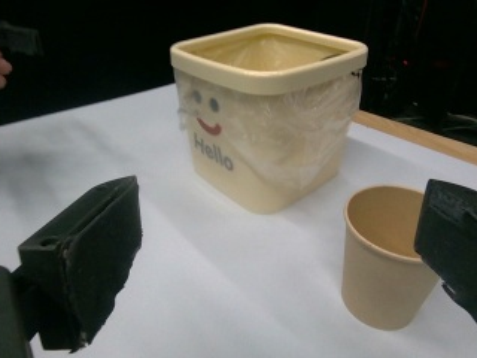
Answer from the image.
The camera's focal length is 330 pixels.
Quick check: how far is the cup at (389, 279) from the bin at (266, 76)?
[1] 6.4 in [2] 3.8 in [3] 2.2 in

1

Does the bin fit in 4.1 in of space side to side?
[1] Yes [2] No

2

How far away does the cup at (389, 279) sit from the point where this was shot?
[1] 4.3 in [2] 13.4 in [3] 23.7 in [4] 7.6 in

4

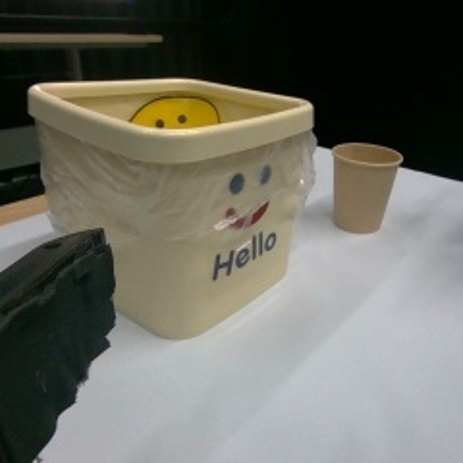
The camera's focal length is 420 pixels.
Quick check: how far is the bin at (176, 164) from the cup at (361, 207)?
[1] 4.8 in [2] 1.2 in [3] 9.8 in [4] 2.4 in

3

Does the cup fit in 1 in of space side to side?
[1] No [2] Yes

1

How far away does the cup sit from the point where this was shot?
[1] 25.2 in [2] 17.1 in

2

